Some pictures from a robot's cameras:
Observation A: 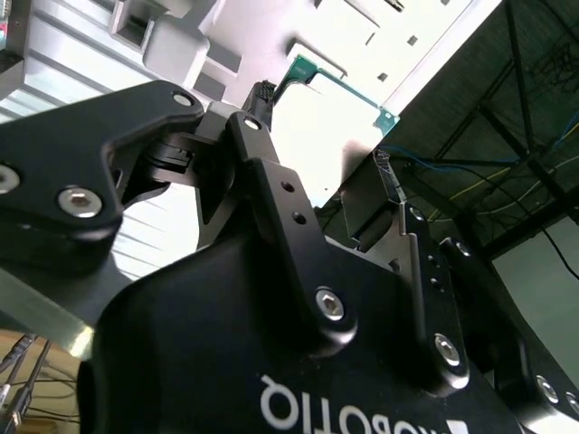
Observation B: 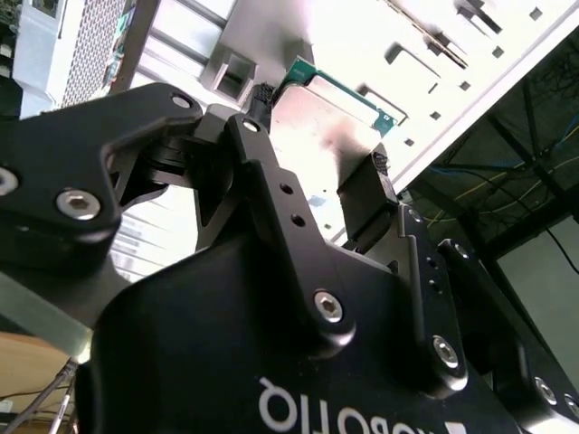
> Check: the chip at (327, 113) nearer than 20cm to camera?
Yes
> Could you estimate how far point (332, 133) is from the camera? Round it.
15cm
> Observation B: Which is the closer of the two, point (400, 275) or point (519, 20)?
Point (400, 275)
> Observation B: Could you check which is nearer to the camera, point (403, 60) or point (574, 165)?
Point (403, 60)
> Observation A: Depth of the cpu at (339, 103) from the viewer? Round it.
14cm
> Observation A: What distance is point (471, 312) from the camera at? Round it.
11cm
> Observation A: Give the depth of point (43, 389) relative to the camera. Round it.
108cm
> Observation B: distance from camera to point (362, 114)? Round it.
15cm
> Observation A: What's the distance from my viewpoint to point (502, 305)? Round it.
11cm
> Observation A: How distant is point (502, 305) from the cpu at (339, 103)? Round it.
9cm
